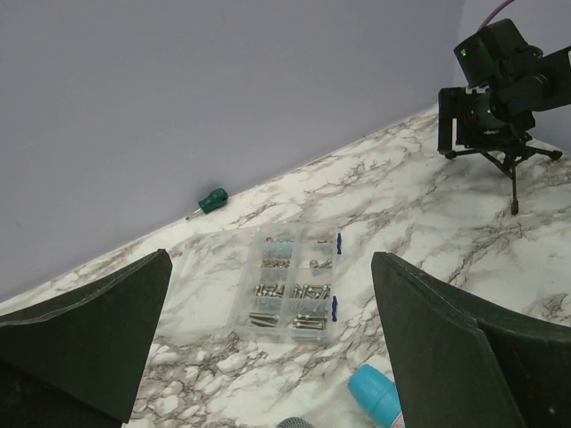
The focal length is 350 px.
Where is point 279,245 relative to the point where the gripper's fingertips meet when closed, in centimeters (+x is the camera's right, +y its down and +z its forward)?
(-0.8, 2.8, 45.0)

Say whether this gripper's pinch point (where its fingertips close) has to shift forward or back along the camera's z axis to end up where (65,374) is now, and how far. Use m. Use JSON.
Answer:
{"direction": "back", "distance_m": 0.069}

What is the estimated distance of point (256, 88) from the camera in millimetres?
644

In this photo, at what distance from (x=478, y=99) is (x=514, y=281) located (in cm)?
26.1

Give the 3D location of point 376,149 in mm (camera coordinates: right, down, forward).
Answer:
(199, -154, 779)

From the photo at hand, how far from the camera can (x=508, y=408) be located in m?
0.06

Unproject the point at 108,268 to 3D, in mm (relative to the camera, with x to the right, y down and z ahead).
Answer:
(-332, 93, 641)

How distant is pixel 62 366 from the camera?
0.259 ft

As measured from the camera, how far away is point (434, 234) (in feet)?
1.86

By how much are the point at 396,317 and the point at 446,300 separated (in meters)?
0.03

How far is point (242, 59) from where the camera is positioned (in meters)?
0.60

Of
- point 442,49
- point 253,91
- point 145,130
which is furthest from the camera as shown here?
point 442,49

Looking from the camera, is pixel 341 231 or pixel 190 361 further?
pixel 341 231

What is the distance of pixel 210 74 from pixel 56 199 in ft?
1.10

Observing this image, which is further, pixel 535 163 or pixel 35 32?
pixel 535 163

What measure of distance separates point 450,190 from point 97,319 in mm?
653

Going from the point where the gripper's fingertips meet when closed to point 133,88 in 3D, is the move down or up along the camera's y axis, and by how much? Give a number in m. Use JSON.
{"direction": "up", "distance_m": 0.224}

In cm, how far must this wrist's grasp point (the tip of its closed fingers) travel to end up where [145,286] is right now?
5.1

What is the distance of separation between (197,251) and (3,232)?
0.32 meters

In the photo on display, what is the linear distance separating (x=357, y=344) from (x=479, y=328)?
0.41 metres

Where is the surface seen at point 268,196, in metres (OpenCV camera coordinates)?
(-0.039, -0.044, 0.719)

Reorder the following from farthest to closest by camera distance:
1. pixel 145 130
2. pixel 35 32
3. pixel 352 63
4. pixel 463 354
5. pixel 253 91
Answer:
pixel 352 63
pixel 253 91
pixel 145 130
pixel 35 32
pixel 463 354

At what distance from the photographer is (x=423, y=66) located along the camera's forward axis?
802 millimetres

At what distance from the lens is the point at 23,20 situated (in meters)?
0.45

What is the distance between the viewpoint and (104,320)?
9.7cm

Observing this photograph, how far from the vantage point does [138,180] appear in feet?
2.08

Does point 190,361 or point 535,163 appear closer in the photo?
point 190,361
